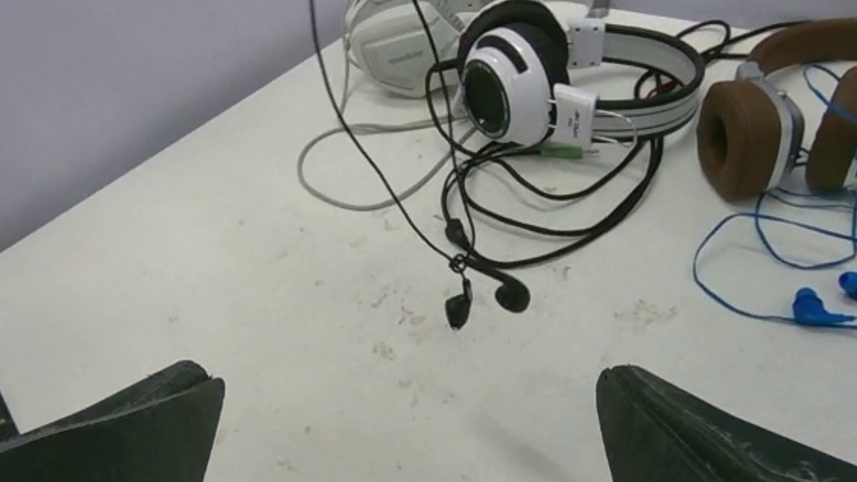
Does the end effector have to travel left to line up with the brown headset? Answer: No
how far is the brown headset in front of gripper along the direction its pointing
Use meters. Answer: 0.273 metres
